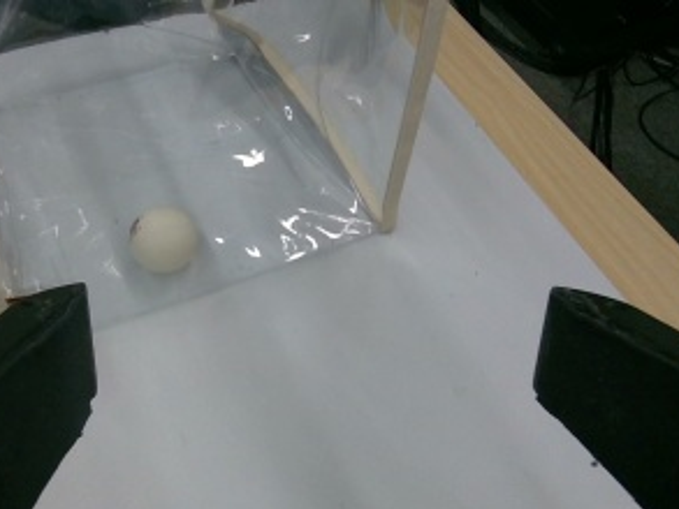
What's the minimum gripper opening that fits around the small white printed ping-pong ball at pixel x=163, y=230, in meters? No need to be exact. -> 0.04 m or so.
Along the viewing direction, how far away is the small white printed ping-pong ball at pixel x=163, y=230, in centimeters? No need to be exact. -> Approximately 29 cm.
